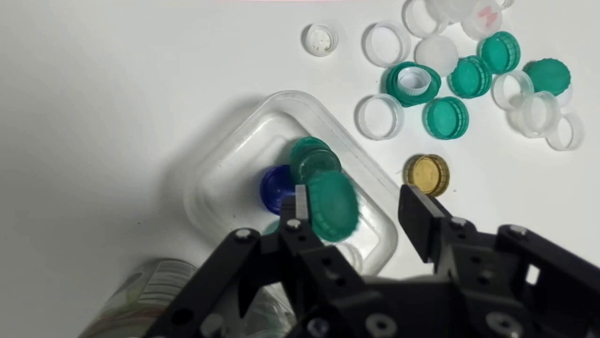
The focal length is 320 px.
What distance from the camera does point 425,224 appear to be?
133 mm

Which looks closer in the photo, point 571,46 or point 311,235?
point 311,235

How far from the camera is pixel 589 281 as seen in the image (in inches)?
3.65

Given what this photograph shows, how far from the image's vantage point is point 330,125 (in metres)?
0.275

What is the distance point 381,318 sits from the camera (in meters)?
0.072

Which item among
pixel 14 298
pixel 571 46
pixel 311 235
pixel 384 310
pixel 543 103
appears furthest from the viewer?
pixel 571 46

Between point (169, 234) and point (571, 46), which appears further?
point (571, 46)

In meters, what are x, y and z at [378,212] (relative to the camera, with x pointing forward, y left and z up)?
(0.284, -0.074, -0.039)

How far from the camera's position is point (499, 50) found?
1.042 feet

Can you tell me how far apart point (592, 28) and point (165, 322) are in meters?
0.497

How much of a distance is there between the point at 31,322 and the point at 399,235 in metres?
0.284

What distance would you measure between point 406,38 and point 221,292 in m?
0.286

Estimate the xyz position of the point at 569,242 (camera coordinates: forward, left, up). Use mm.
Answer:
(340, -290, -79)

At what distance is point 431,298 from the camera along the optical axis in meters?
0.087

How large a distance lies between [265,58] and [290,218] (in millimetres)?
173

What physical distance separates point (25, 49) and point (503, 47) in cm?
40.5

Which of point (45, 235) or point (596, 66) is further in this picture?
point (596, 66)

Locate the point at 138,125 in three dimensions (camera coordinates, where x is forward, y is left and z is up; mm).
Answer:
(237, 116, 32)

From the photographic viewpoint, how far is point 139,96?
238 mm

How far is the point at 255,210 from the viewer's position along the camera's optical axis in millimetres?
256

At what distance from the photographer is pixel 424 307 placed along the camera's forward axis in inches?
3.31

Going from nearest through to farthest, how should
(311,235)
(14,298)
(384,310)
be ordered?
1. (384,310)
2. (311,235)
3. (14,298)

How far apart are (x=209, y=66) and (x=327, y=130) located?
10.8cm
